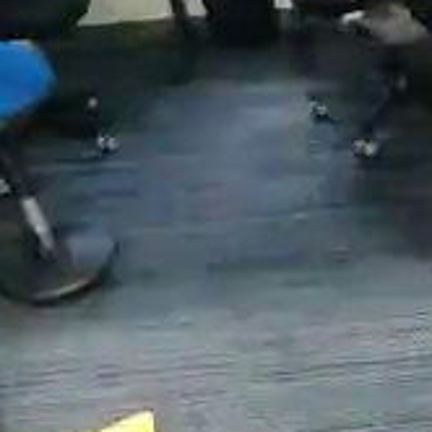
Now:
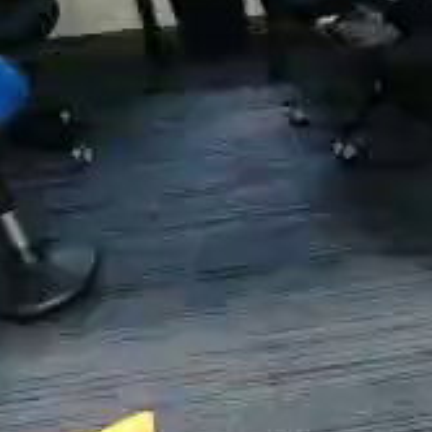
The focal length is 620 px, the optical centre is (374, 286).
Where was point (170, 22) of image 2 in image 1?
[200, 12]
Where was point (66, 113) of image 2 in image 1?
[93, 100]
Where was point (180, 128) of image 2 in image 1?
[204, 120]
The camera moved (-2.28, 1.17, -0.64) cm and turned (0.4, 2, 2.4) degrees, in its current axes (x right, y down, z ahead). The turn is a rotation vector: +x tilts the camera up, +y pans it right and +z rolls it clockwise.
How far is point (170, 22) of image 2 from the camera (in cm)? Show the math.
Same point in image 1: (200, 12)
Lens distortion: small
Corrected for the turn = (200, 12) rotated by (-0.4, -2, -2.4) degrees = (166, 22)
Disparity in x = 166 − 170 = -4 px, too small to triangulate
Depth ≈ 299.5 cm
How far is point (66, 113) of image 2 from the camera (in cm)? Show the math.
Same point in image 1: (93, 100)
Lens distortion: small
Corrected for the turn = (93, 100) rotated by (-0.4, -2, -2.4) degrees = (59, 114)
Disparity in x = 59 − 66 = -7 px, too small to triangulate
Depth ≈ 232.5 cm
